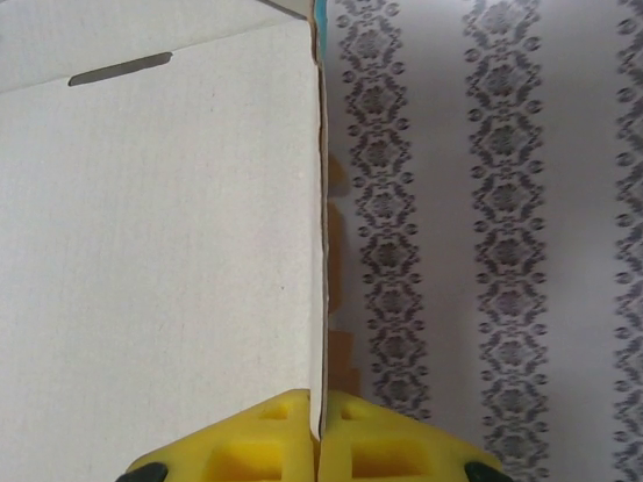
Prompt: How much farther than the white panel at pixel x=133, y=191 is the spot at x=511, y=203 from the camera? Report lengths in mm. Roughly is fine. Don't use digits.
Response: three hundred sixty-five millimetres

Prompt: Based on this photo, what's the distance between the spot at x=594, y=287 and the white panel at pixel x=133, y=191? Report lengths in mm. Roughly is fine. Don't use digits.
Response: four hundred ninety millimetres

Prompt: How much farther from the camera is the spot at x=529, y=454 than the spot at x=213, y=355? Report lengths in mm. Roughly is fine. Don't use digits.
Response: four hundred thirty-five millimetres

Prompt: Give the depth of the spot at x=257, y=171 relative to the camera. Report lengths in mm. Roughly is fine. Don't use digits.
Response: one hundred twelve millimetres

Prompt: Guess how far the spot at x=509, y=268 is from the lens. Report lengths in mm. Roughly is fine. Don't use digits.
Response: five hundred four millimetres

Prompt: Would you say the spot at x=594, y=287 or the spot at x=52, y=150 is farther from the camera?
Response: the spot at x=594, y=287

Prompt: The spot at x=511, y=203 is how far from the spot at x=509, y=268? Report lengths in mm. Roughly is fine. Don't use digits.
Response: seventy-two millimetres

